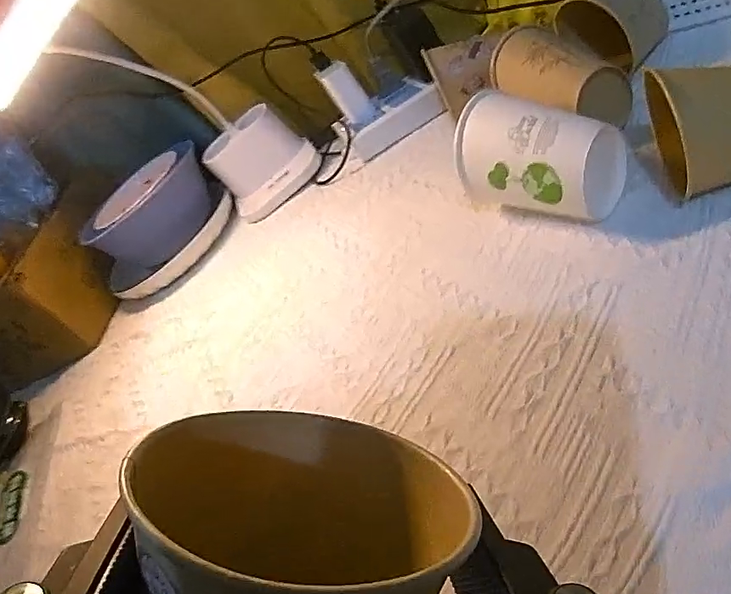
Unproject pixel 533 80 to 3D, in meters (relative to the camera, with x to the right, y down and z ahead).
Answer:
(0.112, -0.143, 0.311)

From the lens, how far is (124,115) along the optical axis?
0.547 m

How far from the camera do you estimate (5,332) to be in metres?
0.493

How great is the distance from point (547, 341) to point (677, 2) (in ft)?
1.108

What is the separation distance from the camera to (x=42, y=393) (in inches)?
20.43

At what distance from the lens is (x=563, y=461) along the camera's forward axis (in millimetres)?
193

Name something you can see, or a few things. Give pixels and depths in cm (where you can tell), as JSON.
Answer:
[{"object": "brown paper cup", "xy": [297, 590]}, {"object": "purple bowl", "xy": [152, 216], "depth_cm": 48.8}, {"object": "lit desk lamp", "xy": [25, 37], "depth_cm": 31.6}, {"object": "power strip", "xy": [390, 118], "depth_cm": 46.1}, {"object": "white tablecloth", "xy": [688, 411], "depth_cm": 17.5}]

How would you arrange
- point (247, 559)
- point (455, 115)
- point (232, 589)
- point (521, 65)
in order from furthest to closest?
point (455, 115)
point (521, 65)
point (247, 559)
point (232, 589)

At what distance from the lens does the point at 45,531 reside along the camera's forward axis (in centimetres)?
34.1

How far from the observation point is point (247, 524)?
11.6cm

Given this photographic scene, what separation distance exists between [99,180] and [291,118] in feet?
0.898

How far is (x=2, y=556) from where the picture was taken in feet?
1.135

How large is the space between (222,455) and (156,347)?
1.208ft

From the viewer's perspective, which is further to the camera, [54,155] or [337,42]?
[54,155]

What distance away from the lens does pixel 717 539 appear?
13.7cm

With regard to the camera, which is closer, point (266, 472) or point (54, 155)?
point (266, 472)

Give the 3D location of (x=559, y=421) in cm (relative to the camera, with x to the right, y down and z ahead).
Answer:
(8.4, 5.0, 20.7)

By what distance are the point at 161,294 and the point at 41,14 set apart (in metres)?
0.312
